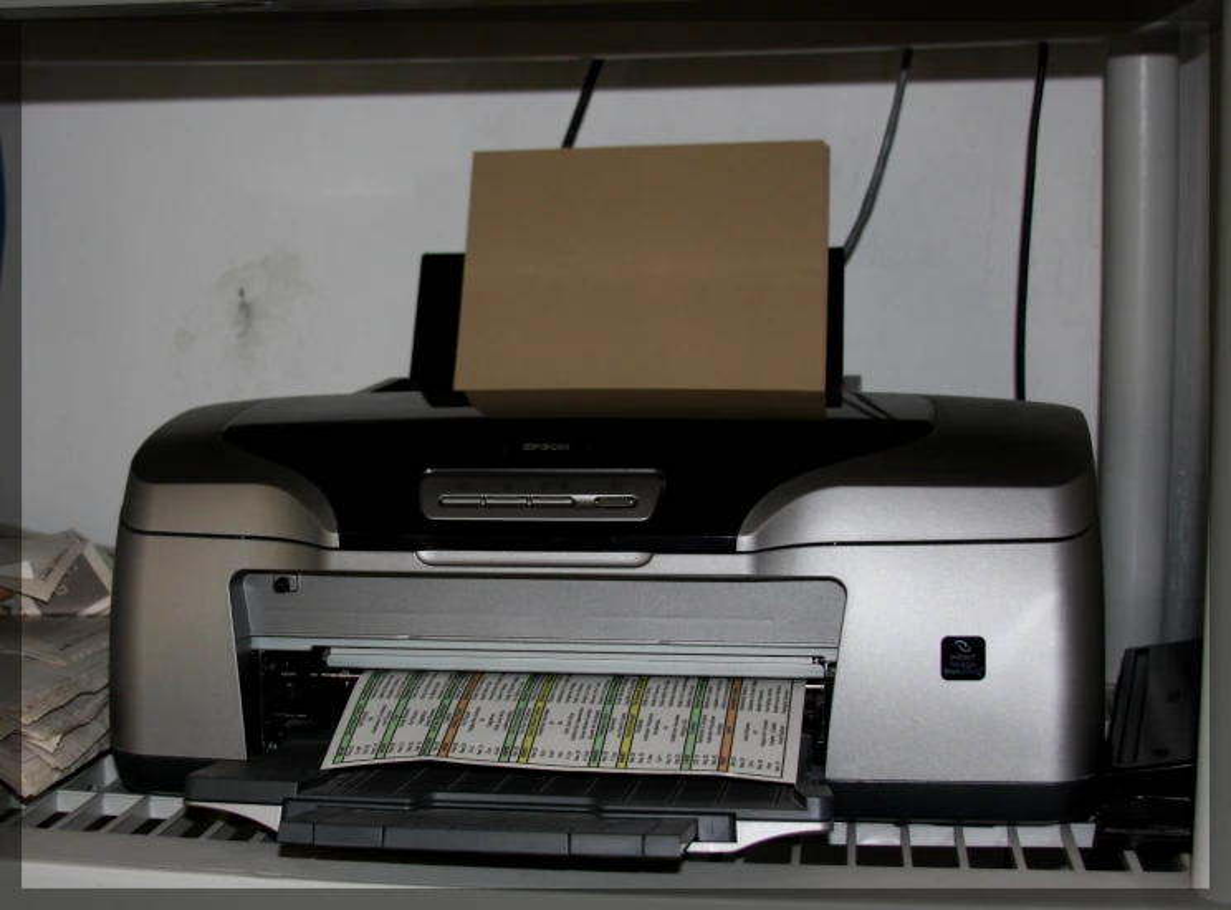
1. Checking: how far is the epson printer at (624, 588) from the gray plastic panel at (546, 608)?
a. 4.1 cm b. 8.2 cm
a
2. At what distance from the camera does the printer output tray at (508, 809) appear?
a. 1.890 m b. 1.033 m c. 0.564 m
b
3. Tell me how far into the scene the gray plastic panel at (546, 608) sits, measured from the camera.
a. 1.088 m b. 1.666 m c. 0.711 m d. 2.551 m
a
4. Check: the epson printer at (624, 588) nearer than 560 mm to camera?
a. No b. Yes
a
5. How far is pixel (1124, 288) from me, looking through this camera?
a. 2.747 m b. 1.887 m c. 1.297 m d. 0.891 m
c
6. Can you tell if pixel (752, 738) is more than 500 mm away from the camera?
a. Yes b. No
a
